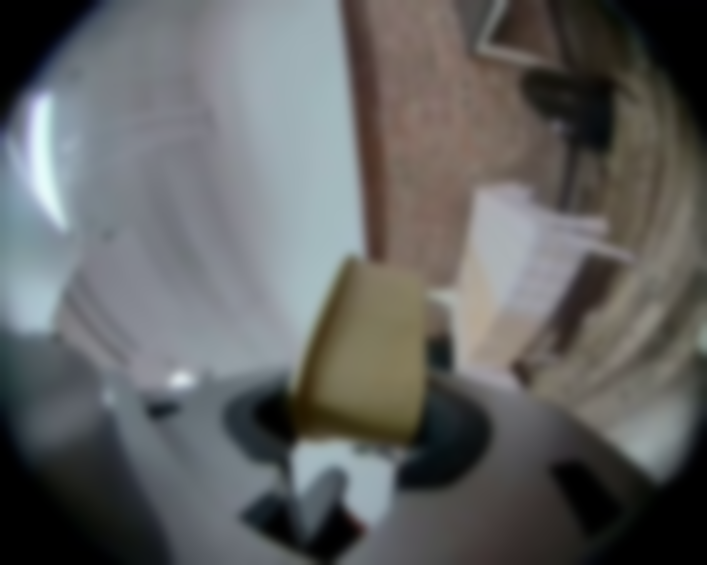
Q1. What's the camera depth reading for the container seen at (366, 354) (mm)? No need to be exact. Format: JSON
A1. {"value_mm": 82}

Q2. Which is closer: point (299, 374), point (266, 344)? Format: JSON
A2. {"value": "point (299, 374)"}

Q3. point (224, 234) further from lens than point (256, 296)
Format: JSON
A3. {"value": false}

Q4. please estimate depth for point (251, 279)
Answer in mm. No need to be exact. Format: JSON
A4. {"value_mm": 2145}

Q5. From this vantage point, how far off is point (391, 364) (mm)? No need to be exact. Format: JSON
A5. {"value_mm": 80}

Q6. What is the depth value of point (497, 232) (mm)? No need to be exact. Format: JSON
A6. {"value_mm": 507}

